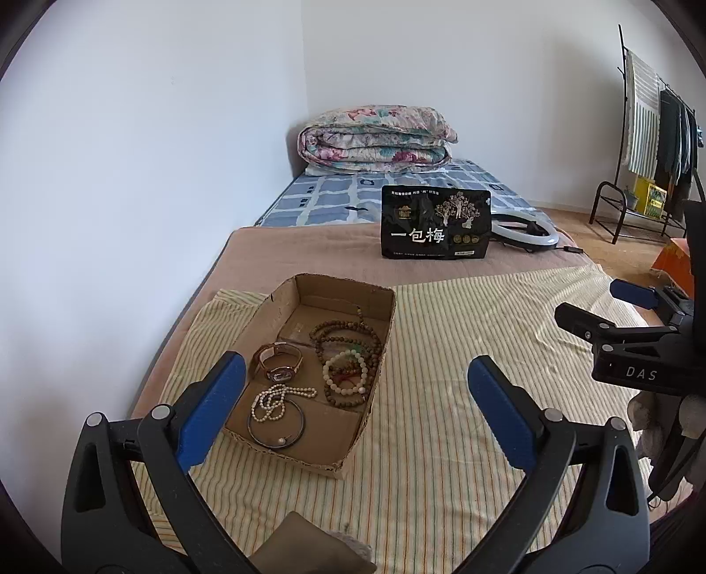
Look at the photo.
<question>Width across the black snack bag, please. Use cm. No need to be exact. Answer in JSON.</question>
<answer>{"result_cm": 15}</answer>
